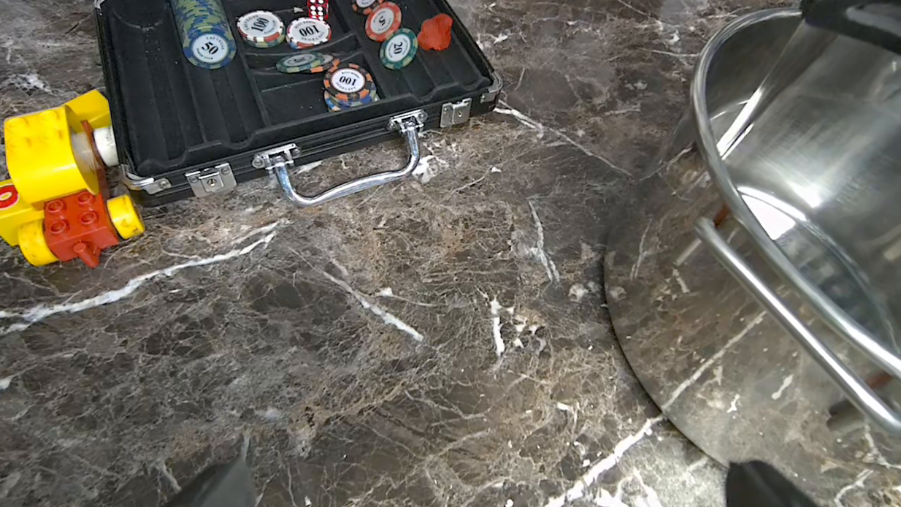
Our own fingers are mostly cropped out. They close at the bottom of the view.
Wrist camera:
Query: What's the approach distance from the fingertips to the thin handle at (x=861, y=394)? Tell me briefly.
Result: Roughly 2.5 inches ahead of the tips.
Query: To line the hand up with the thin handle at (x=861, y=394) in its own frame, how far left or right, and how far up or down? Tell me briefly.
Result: Move 5.2 inches to the right and 1.8 inches down.
